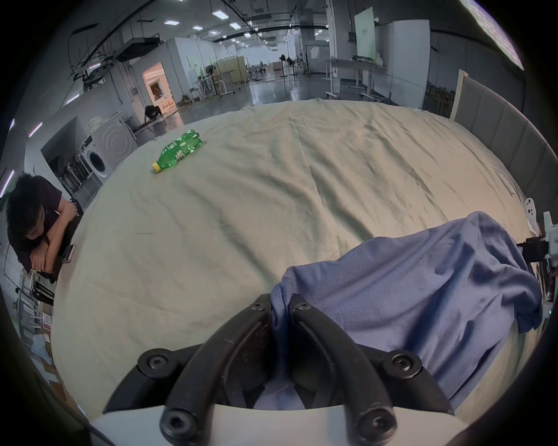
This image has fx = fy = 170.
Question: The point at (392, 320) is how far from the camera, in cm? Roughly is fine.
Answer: 11 cm.

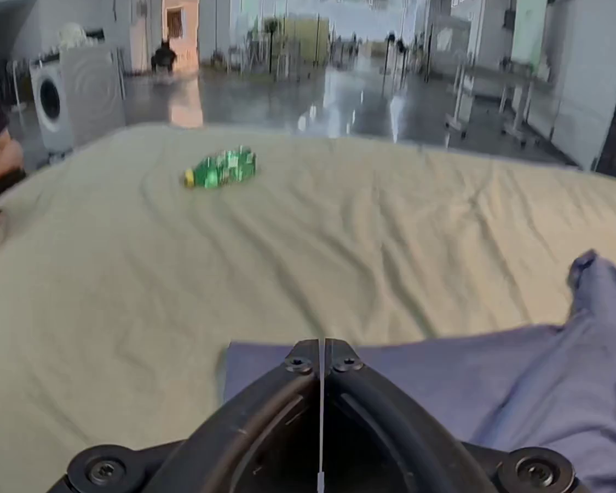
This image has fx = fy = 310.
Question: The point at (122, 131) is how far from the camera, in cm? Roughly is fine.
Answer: 93 cm.

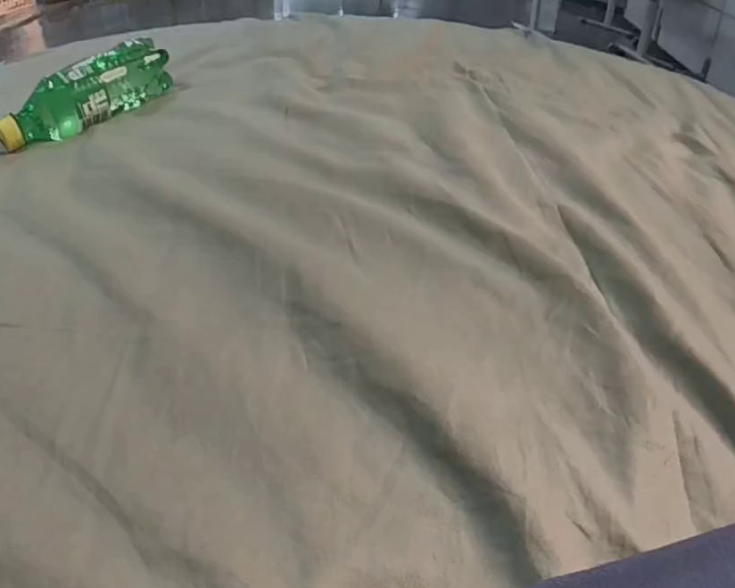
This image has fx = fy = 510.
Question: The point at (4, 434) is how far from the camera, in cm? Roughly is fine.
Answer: 15 cm.

